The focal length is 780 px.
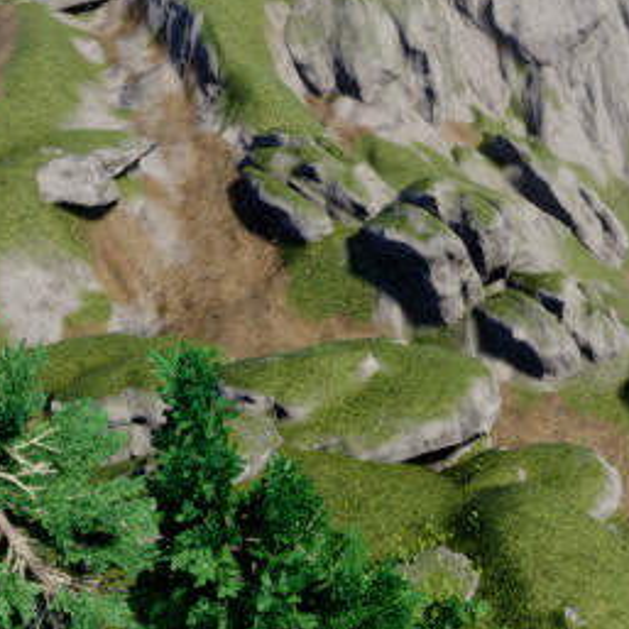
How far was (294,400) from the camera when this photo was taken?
26005 mm

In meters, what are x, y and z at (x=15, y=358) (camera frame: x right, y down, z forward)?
(-5.70, 1.00, 17.17)

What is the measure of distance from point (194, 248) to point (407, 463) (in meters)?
21.7

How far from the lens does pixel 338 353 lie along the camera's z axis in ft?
89.3

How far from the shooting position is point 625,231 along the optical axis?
58.5m

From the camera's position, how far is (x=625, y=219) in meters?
61.8

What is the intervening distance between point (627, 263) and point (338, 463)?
1716 inches

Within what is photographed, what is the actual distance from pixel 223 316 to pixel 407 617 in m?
31.1

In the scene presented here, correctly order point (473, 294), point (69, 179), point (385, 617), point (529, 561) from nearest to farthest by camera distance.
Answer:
point (385, 617) → point (529, 561) → point (473, 294) → point (69, 179)

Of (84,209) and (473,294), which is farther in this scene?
(84,209)

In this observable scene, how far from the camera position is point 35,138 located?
46548mm

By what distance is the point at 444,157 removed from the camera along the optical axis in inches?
2263

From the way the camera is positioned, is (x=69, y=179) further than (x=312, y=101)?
No

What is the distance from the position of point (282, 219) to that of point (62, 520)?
88.8ft

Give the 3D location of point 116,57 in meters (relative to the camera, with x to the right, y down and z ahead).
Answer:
(-11.81, -15.95, 55.75)

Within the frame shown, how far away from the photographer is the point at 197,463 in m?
8.30

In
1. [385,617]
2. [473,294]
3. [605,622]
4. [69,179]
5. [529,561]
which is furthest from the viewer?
[69,179]

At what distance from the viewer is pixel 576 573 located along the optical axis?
18.2 meters

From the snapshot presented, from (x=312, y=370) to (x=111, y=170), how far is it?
20.5m

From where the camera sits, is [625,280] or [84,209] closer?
[84,209]

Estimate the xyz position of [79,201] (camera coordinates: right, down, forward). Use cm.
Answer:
(-1063, -506, 4138)

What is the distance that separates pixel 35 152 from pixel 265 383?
2359cm

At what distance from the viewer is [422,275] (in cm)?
3747
